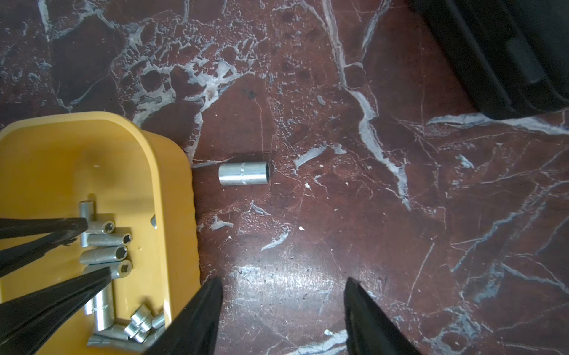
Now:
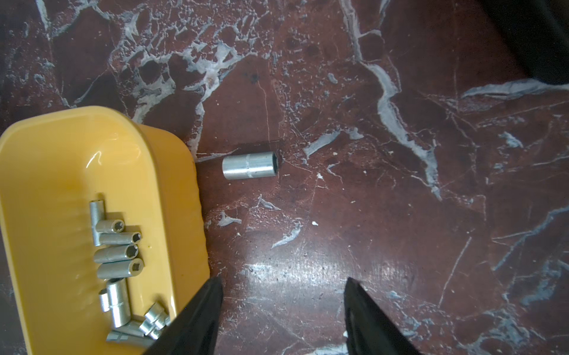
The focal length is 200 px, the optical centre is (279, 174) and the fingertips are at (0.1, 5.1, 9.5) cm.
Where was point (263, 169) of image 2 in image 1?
[257, 177]
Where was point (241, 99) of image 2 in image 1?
[239, 112]
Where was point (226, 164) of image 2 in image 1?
[222, 171]
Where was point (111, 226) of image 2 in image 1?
[101, 227]
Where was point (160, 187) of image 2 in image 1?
[161, 190]
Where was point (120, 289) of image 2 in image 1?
[106, 291]
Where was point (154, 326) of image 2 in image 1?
[139, 328]
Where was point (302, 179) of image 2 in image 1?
[291, 187]
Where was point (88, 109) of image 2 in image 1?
[96, 114]
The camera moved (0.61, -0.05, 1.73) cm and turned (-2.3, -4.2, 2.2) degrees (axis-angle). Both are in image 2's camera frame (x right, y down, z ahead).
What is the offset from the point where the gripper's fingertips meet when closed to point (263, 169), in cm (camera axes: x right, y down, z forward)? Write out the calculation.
In image 1: (257, 177)
Lens distortion: small
Corrected for the turn = (257, 177) rotated by (2.3, 4.2, -2.2) degrees = (272, 170)
Disparity in x = 272 − 263 = 9 px, too small to triangulate
Depth by eye ≈ 16.7 cm
Right of the camera = (x − centre x) × depth / focal length = (263 − 279) × 16.7 / 200 = -1.3 cm
Down from the camera = (y − centre y) × depth / focal length = (169 − 174) × 16.7 / 200 = -0.4 cm
Offset = (right, down, depth) − fingertips = (-1.3, -0.4, 16.7) − (0.1, 5.1, 9.5) = (-1.4, -5.5, 7.2) cm
Between the fingers? no
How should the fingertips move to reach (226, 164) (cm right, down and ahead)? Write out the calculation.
In image 1: (222, 171)
Lens distortion: small
Corrected for the turn = (222, 171) rotated by (2.3, 4.2, -2.2) degrees = (237, 165)
Disparity in x = 237 − 226 = 11 px
Pixels from centre = 237 − 279 = -42 px
Depth = (focal length × move right − pixels from centre × move ahead) / disparity = (200 × 0.61 − (-42) × 1.73) / 11 = (122 − (-72.66)) / 11 = 194.66 / 11 = 17.7 cm
Right of the camera = (x − centre x) × depth / focal length = (226 − 279) × 17.7 / 200 = -4.7 cm
Down from the camera = (y − centre y) × depth / focal length = (164 − 174) × 17.7 / 200 = -0.9 cm
Offset = (right, down, depth) − fingertips = (-4.7, -0.9, 17.7) − (0.1, 5.1, 9.5) = (-4.8, -6.0, 8.2) cm
Between the fingers? no
